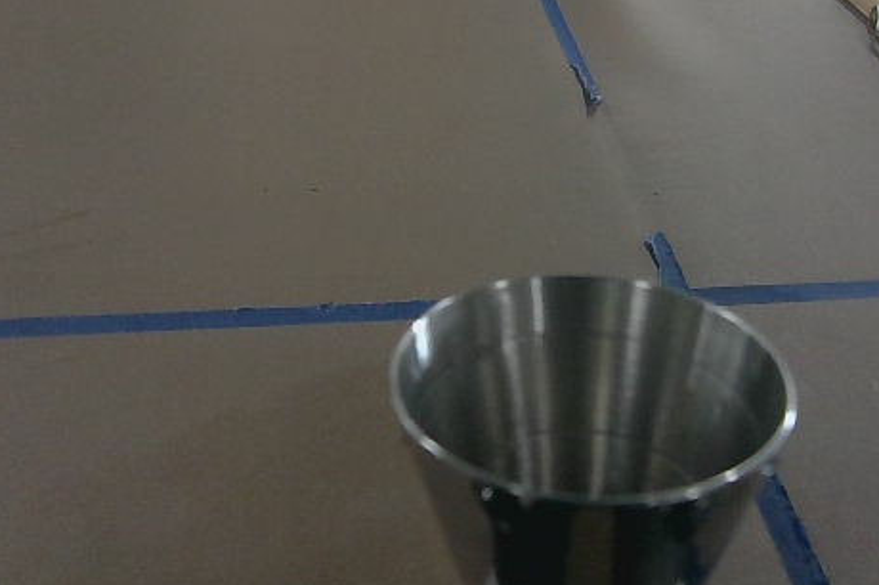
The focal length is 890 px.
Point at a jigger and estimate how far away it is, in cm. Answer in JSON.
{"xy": [593, 440], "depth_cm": 22.2}
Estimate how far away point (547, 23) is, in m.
0.563
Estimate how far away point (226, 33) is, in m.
0.529
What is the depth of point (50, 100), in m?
0.451
